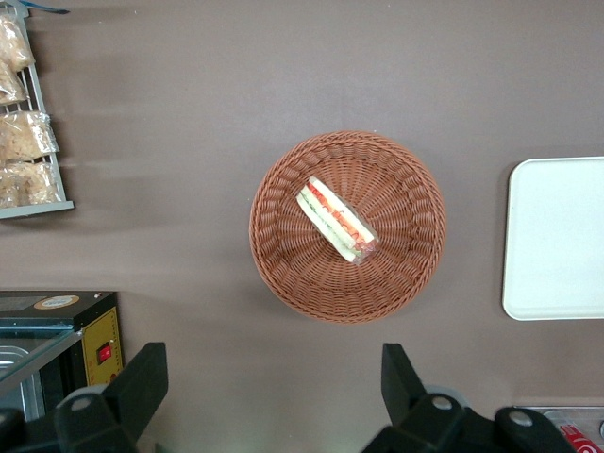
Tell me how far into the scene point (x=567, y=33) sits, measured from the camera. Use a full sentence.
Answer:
Along the camera's viewing axis, point (x=567, y=33) is 0.539 meters out.
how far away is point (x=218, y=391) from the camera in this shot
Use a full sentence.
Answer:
The distance from the camera to point (x=218, y=391) is 0.663 meters.
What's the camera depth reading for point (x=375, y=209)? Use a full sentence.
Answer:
The image puts point (x=375, y=209) at a depth of 0.579 meters.
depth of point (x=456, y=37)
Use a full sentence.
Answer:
Looking through the camera, point (x=456, y=37) is about 0.545 meters away.
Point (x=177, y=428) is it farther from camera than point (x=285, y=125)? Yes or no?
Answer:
yes
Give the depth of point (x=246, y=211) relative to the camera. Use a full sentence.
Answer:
Point (x=246, y=211) sits 0.604 meters from the camera.
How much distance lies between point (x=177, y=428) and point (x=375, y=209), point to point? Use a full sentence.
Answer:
The estimated distance from point (x=375, y=209) to point (x=177, y=428) is 0.543 meters.
